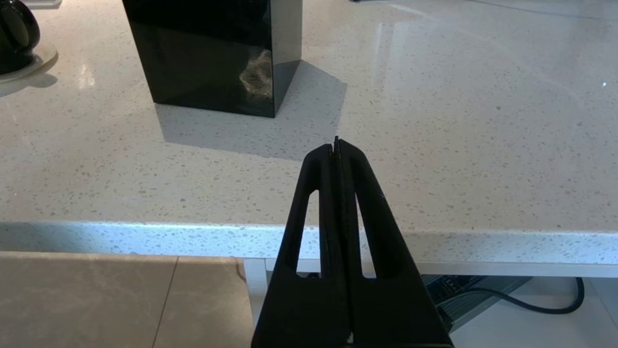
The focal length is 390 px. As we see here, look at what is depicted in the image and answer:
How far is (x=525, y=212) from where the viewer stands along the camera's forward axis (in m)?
0.28

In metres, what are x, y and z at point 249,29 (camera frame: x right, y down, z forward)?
(-0.047, -0.114, 0.303)

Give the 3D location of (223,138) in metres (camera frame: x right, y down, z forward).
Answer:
(-0.075, -0.031, 0.335)

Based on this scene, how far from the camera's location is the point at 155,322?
1075 mm

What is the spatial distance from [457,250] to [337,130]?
140 mm

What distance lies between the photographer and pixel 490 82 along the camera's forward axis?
0.42 meters

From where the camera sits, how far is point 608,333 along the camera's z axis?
110.5 centimetres

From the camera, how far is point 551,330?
1.11m

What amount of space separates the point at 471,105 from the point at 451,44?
0.14 meters

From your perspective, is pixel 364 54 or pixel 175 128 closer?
pixel 175 128

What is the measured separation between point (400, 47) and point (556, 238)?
0.948 ft

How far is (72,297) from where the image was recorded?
3.670ft

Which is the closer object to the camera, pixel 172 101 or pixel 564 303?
pixel 172 101

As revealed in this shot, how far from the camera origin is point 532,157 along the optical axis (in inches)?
12.89

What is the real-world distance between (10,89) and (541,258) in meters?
0.51

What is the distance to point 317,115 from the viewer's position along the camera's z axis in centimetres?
36.2

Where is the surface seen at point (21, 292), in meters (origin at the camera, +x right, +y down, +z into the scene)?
(-0.852, 0.350, 1.125)

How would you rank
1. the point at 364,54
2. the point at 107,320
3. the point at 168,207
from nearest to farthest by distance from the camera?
the point at 168,207 → the point at 364,54 → the point at 107,320

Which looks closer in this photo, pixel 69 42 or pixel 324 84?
pixel 324 84

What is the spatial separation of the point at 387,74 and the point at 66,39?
0.40m

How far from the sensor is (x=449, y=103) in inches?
15.11

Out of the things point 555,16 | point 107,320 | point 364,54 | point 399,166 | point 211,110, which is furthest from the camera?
point 107,320

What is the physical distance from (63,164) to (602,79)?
54.5 centimetres
